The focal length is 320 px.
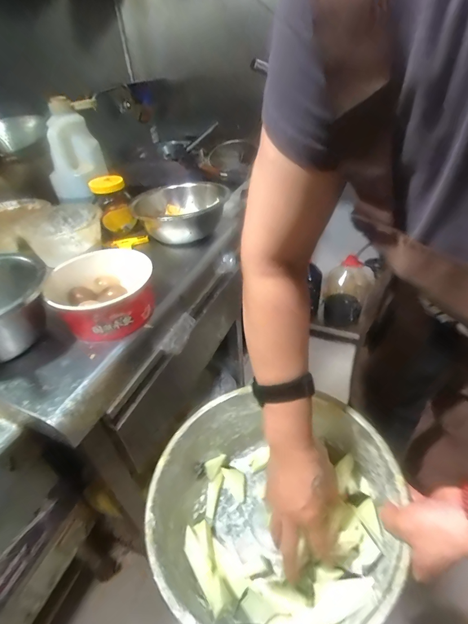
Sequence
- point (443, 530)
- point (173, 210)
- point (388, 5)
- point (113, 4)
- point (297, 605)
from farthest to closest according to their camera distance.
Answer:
1. point (113, 4)
2. point (173, 210)
3. point (297, 605)
4. point (443, 530)
5. point (388, 5)

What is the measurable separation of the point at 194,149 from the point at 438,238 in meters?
1.432

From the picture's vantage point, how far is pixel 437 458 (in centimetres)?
55.8

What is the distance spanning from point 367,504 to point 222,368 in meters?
0.682

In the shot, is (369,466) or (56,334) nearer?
(369,466)

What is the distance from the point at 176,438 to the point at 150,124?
1665 millimetres

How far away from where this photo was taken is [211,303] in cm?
68.2

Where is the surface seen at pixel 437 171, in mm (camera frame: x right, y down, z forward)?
(132, -91, 209)

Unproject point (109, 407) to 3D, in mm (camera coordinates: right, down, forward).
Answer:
(-173, 132, 447)

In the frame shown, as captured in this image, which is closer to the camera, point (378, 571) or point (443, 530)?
point (443, 530)

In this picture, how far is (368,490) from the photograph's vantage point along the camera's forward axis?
0.442m

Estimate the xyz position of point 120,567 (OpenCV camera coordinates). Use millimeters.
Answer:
(-337, 758, 956)

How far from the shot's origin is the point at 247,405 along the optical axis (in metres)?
0.531

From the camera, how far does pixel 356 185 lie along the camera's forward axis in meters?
0.251

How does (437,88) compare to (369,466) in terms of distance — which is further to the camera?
(369,466)

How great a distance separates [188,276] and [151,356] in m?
0.178

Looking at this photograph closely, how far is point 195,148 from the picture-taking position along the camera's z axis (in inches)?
57.45

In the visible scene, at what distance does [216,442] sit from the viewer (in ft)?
1.749

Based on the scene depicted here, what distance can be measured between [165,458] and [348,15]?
0.481 m

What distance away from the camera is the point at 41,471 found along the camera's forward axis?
19.67 inches

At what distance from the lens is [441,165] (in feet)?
0.671

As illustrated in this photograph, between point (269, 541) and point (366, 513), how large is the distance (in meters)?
0.142

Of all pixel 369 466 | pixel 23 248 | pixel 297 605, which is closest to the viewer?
pixel 297 605
